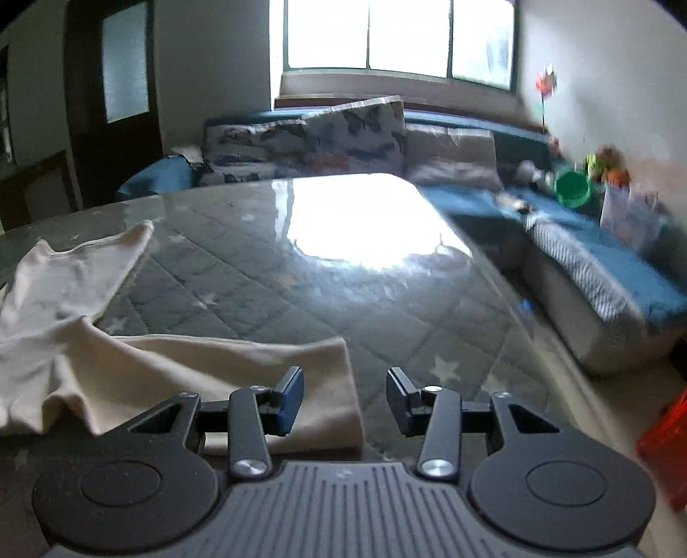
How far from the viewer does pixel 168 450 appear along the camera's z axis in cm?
5.6

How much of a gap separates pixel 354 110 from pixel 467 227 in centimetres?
89.8

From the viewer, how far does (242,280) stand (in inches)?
10.94

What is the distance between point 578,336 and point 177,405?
4.511 ft

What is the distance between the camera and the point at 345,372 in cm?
17.9

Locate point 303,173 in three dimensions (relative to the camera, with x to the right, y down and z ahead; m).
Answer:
(-0.210, -0.649, 1.564)

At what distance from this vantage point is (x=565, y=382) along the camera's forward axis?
3.250 feet

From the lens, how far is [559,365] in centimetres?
105.4

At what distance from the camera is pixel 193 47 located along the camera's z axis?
1354mm

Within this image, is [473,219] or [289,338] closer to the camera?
[289,338]

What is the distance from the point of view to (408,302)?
10.15 inches

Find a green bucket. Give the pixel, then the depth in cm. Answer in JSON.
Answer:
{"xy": [571, 189], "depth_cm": 143.0}

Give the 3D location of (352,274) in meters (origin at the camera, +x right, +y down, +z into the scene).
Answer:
(0.007, -0.022, 0.288)

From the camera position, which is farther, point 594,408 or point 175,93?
point 175,93

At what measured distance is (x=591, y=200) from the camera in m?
1.323

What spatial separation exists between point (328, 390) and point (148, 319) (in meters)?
0.170

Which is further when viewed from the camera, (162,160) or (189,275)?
(162,160)

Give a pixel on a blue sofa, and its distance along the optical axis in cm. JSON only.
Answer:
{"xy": [600, 265], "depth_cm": 94.2}

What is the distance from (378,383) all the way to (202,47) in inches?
85.84

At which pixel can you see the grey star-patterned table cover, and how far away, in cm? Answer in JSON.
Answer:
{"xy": [386, 300], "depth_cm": 25.9}
